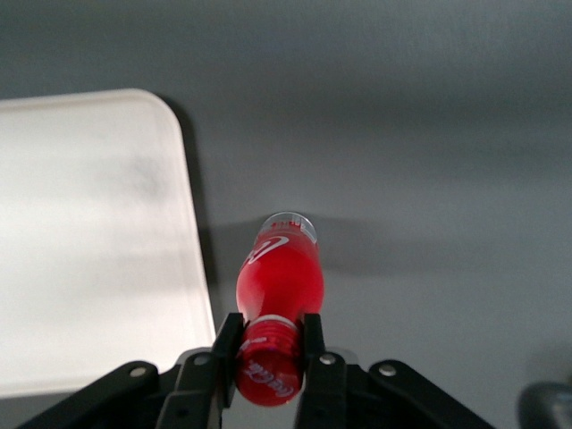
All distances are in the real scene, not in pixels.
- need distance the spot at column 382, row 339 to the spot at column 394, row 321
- 2cm.
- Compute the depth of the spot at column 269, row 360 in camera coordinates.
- 12cm.
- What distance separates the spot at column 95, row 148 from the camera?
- 28cm.
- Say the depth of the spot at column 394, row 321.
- 33cm.
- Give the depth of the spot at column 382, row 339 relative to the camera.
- 34cm.
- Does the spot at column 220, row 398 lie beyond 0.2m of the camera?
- Nope.
